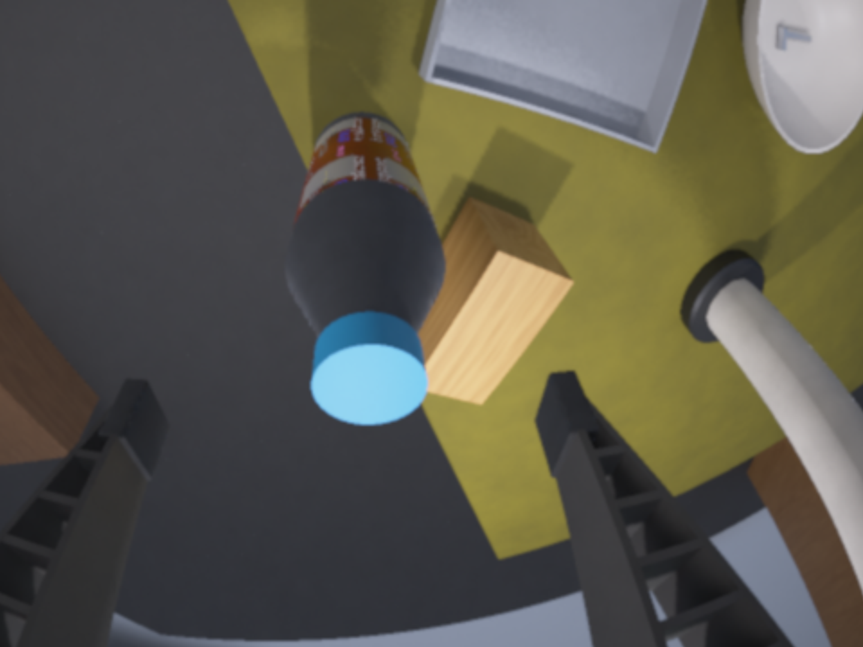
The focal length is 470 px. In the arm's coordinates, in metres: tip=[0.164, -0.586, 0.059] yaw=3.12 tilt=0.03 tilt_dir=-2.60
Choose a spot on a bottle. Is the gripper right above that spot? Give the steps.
Bottle: at (365, 268)
Going straight down, the gripper lands at: (344, 395)
Offset right in the picture ≈ 0.007 m
Offset up in the picture ≈ 0.020 m
Picture right, in the arm's axes = (cos(yaw), sin(yaw)) = (cos(3.12), sin(3.12)) = (-1.000, 0.022)
Picture up, in the arm's axes = (-sin(yaw), cos(yaw)) = (-0.022, -1.000)
Move = offset right * picture right + offset up * picture up = 0.007 * (-1.000, 0.022) + 0.020 * (-0.022, -1.000) = (-0.007, -0.020) m
New position = tip + move = (0.164, -0.586) + (-0.007, -0.020) = (0.157, -0.606) m
Length of the move = sqrt((-0.007)^2 + (-0.020)^2) = 0.021 m
Lined up (within 0.02 m)? 0.021 >= 0.02, so no
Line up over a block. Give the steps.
Block: at (488, 301)
Going straight down, the gripper lands at: (344, 395)
Offset right in the picture ≈ 0.070 m
Offset up in the picture ≈ -0.056 m, ignoring height (the point only appears above the landing spot because of the viewpoint)
Picture right, in the arm's axes = (cos(yaw), sin(yaw)) = (cos(3.12), sin(3.12)) = (-1.000, 0.022)
Picture up, in the arm's axes = (-sin(yaw), cos(yaw)) = (-0.022, -1.000)
Move = offset right * picture right + offset up * picture up = 0.070 * (-1.000, 0.022) + (-0.056) * (-0.022, -1.000) = (-0.069, 0.058) m
New position = tip + move = (0.164, -0.586) + (-0.069, 0.058) = (0.095, -0.528) m
Length of the move = sqrt((-0.069)^2 + 0.058^2) = 0.090 m
Lined up already (within 0.02 m)? 0.090 >= 0.02, so no
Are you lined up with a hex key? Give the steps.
Hex key: at (791, 36)
Going straight down, the gripper lands at: (344, 395)
Offset right in the picture ≈ 0.319 m
Offset up in the picture ≈ 0.107 m
Picture right, in the arm's axes = (cos(yaw), sin(yaw)) = (cos(3.12), sin(3.12)) = (-1.000, 0.022)
Picture up, in the arm's axes = (-sin(yaw), cos(yaw)) = (-0.022, -1.000)
Move = offset right * picture right + offset up * picture up = 0.319 * (-1.000, 0.022) + 0.107 * (-0.022, -1.000) = (-0.321, -0.100) m
New position = tip + move = (0.164, -0.586) + (-0.321, -0.100) = (-0.157, -0.686) m
Length of the move = sqrt((-0.321)^2 + (-0.100)^2) = 0.336 m
Lined up (within 0.02 m)? 0.336 >= 0.02, so no
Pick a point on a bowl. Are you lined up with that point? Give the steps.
Bowl: at (831, 62)
Going straight down, the gripper lands at: (344, 395)
Offset right in the picture ≈ 0.371 m
Offset up in the picture ≈ 0.098 m
Picture right, in the arm's axes = (cos(yaw), sin(yaw)) = (cos(3.12), sin(3.12)) = (-1.000, 0.022)
Picture up, in the arm's axes = (-sin(yaw), cos(yaw)) = (-0.022, -1.000)
Move = offset right * picture right + offset up * picture up = 0.371 * (-1.000, 0.022) + 0.098 * (-0.022, -1.000) = (-0.373, -0.090) m
New position = tip + move = (0.164, -0.586) + (-0.373, -0.090) = (-0.209, -0.676) m
Length of the move = sqrt((-0.373)^2 + (-0.090)^2) = 0.384 m
Lined up (within 0.02 m)? 0.384 >= 0.02, so no
